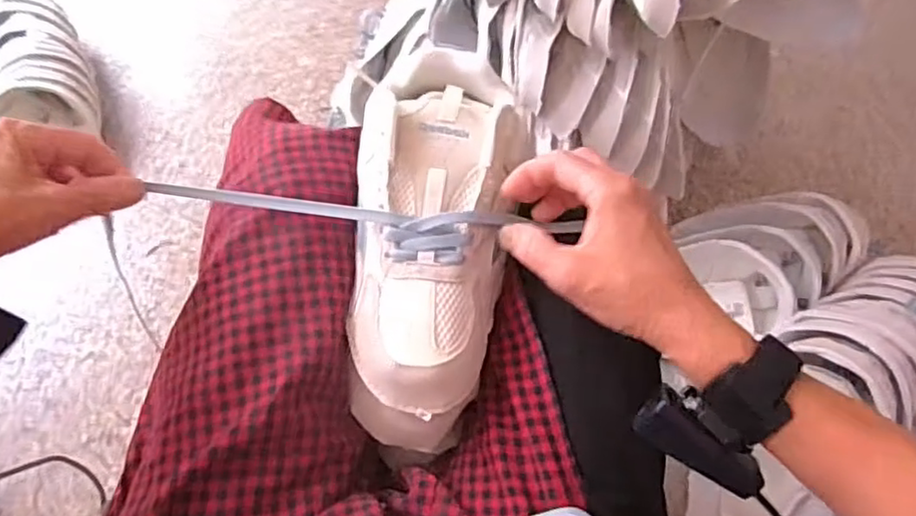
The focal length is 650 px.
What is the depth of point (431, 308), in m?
0.402
